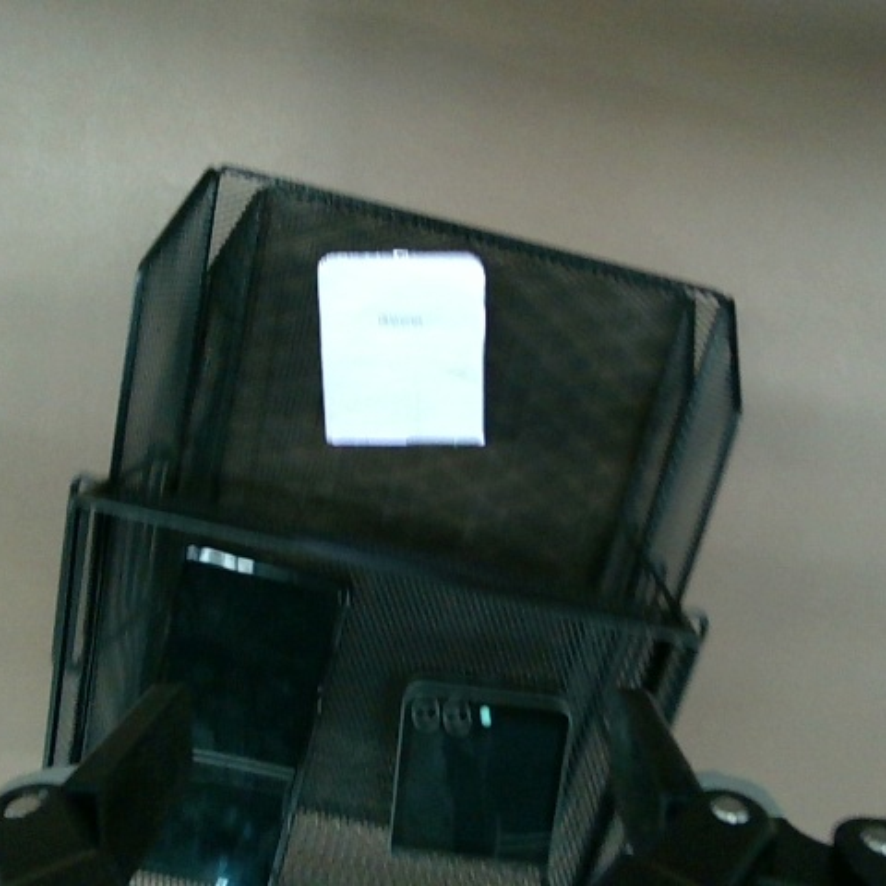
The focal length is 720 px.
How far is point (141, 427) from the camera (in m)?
0.302
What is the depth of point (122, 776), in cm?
11.8
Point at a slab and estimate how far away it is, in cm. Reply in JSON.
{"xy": [250, 685], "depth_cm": 30.2}
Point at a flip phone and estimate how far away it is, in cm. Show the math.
Pixel: (482, 768)
Edge pixels: (398, 763), (559, 786)
Apparent size = sqrt((559 - 398)**2 + (786 - 763)**2) = 163 px
Actual size ~ 6.9 cm
Distance = focal length * actual size / apparent size = 720 * 6.9 / 163 = 30.5 cm
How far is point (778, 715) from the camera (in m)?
0.448
